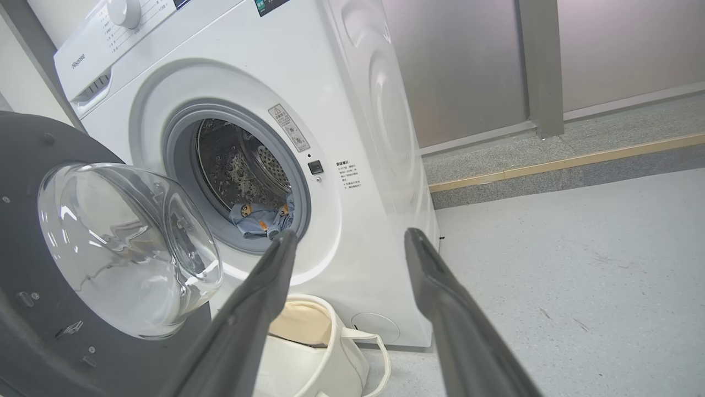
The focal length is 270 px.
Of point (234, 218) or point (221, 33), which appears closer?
point (221, 33)

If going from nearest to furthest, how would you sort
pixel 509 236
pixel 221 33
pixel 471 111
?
pixel 221 33 < pixel 509 236 < pixel 471 111

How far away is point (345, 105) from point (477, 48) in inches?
39.42

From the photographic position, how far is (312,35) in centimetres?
35.6

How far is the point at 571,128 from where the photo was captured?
1087 millimetres

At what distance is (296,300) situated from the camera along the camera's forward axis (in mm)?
616

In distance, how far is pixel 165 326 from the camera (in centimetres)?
38.9

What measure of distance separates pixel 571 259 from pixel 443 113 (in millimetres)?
795

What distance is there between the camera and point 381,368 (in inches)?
24.17

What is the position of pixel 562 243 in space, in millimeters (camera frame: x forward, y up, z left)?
(742, -130, -593)

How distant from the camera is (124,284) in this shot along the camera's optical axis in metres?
0.352

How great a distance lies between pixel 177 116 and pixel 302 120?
0.874 ft

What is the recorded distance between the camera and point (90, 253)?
12.85 inches

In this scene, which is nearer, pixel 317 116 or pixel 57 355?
pixel 57 355

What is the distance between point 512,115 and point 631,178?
488 mm

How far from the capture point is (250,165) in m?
0.727

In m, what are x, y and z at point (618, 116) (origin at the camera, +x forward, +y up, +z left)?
(1.029, 0.318, -1.064)

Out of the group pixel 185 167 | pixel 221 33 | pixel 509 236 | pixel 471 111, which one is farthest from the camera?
pixel 471 111

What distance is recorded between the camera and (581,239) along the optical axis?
72.8cm

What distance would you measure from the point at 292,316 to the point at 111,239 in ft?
1.302

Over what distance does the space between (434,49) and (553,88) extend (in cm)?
48.9

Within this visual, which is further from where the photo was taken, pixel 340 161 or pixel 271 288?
pixel 340 161

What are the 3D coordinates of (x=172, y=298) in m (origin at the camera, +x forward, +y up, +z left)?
(0.403, -0.153, 0.267)
